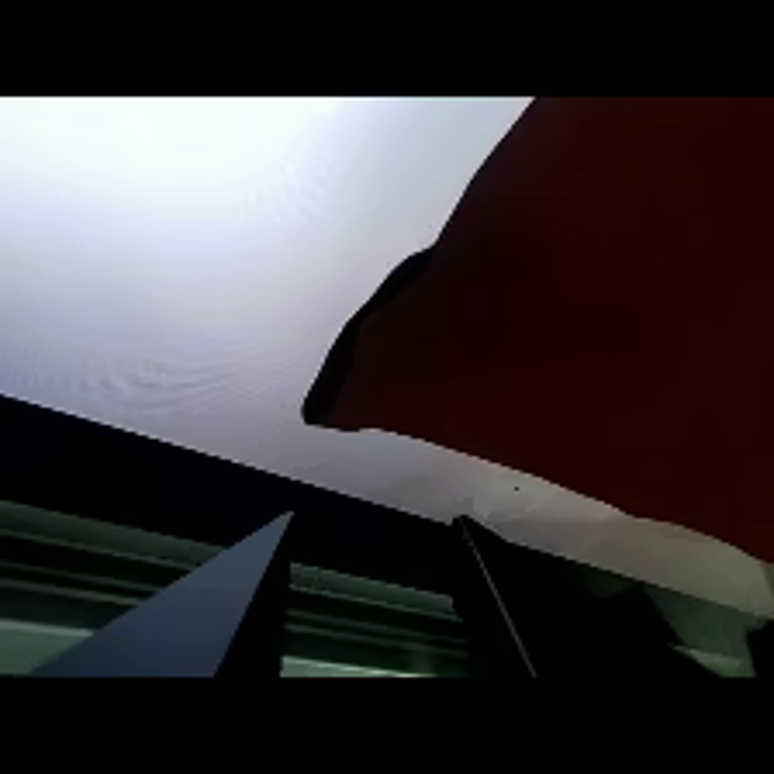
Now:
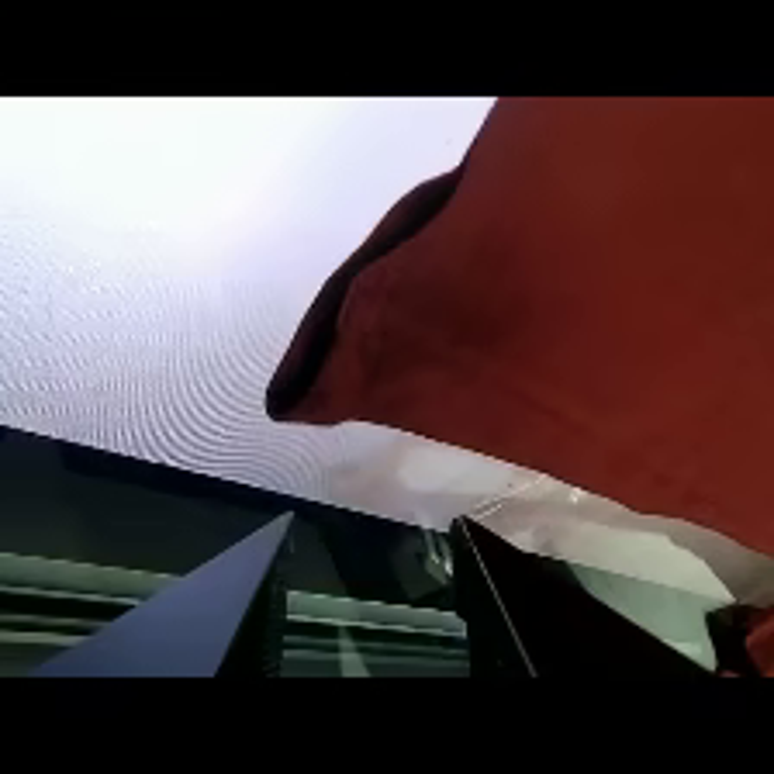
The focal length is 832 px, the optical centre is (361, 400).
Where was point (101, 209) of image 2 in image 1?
[185, 275]
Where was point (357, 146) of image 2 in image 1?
[366, 227]
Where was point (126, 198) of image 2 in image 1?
[201, 268]
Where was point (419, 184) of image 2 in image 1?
[415, 253]
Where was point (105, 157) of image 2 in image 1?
[187, 240]
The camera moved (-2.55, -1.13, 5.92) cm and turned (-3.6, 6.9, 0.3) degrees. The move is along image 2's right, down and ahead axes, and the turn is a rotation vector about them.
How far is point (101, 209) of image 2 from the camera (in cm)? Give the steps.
Same point in image 1: (185, 275)
Lens distortion: small
Without the rotation = (185, 275) rotated by (3.6, -6.9, -0.3) degrees = (73, 217)
Disparity in x = 73 - 101 = -28 px
Pixels from centre = 73 - 361 = -288 px
Depth = (focal length · move right - pixels from centre · move ahead) / disparity = (832 · (-2.55) - (-288) · 5.92) / (-28) = (-2121.6 - (-1704.96)) / (-28) = -416.64 / (-28) = 14.9 cm
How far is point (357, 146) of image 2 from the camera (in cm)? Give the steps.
Same point in image 1: (366, 227)
Lens distortion: small
Without the rotation = (366, 227) rotated by (3.6, -6.9, -0.3) degrees = (264, 170)
Disparity in x = 264 - 357 = -93 px
Pixels from centre = 264 - 361 = -97 px
Depth = (focal length · move right - pixels from centre · move ahead) / disparity = (832 · (-2.55) - (-97) · 5.92) / (-93) = (-2121.6 - (-574.24)) / (-93) = -1547.36 / (-93) = 16.6 cm
